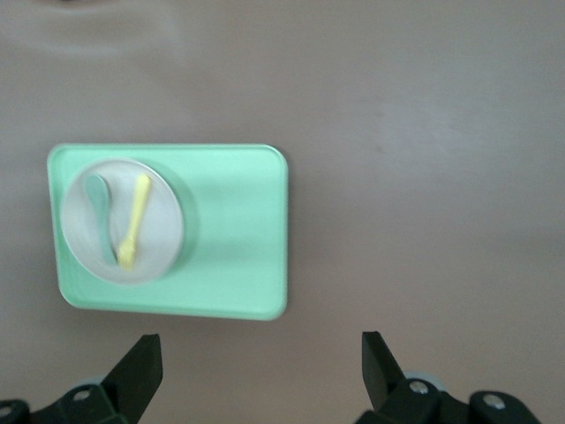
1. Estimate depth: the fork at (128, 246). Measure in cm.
About 53.5 centimeters from the camera.
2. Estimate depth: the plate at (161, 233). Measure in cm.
About 53.4 centimeters from the camera.
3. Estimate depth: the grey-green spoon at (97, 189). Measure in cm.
About 51.8 centimeters from the camera.
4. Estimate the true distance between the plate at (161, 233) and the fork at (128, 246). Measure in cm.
Approximately 5.7 centimeters.
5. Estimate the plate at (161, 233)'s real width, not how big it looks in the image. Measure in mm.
About 192 millimeters.
